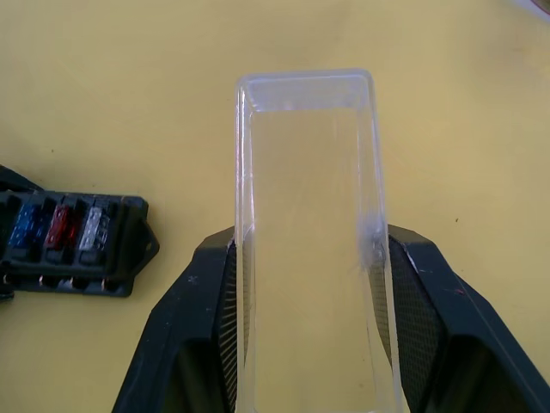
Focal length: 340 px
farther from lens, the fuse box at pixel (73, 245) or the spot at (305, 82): The fuse box at pixel (73, 245).
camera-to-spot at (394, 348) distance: 3.0 in.
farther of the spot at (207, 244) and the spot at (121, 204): The spot at (121, 204).
